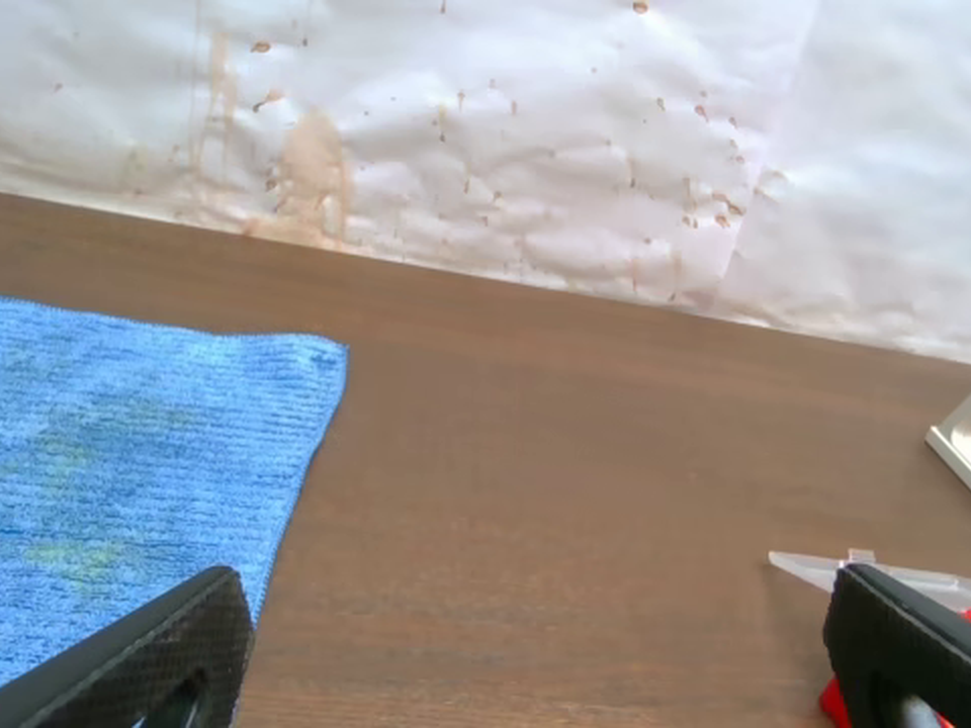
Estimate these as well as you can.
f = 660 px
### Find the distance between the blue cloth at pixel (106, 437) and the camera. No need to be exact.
It's roughly 337 mm from the lens.

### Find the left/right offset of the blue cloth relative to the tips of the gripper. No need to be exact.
229 mm to the left, more or less.

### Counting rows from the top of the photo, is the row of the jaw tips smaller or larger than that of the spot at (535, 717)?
The row number is smaller for the jaw tips.

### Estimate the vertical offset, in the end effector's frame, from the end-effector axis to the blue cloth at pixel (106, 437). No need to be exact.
Move the gripper 109 mm down.

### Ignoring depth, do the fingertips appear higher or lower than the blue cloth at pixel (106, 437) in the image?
The fingertips are lower in the image.

